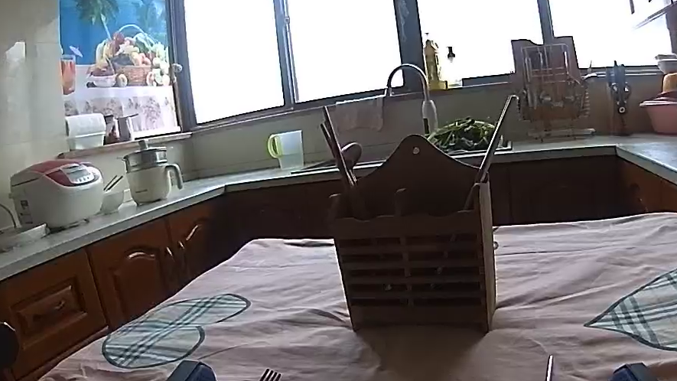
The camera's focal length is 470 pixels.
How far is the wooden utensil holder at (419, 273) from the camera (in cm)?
45.0
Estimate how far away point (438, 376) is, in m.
0.362
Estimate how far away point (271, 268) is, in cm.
71.1
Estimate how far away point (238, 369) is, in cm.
40.1
